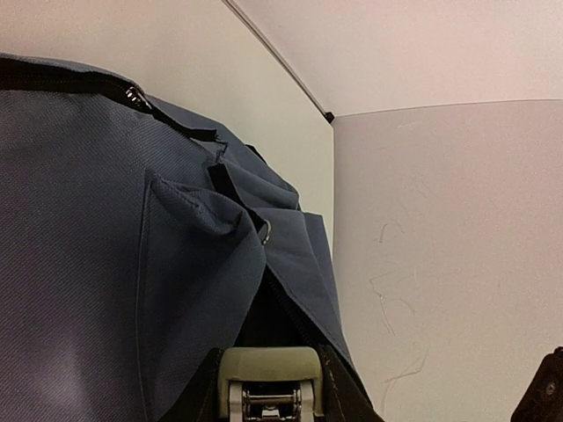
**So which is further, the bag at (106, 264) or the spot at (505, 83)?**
the spot at (505, 83)

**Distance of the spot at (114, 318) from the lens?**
17.8 centimetres

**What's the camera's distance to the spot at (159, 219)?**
21.6 centimetres

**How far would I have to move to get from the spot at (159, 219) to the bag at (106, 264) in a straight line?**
5.4 centimetres

